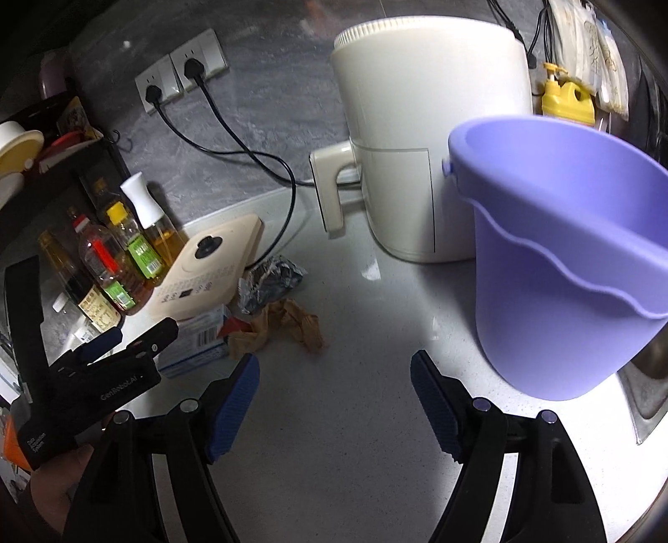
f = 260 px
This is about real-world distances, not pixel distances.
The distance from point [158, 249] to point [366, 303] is 0.416 m.
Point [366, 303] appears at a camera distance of 0.265 m.
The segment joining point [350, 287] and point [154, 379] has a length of 0.218 m.
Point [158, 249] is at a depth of 0.415 m.
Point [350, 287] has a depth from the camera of 0.288 m.
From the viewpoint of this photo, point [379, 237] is 0.303 m away.
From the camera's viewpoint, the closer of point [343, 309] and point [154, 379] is point [154, 379].
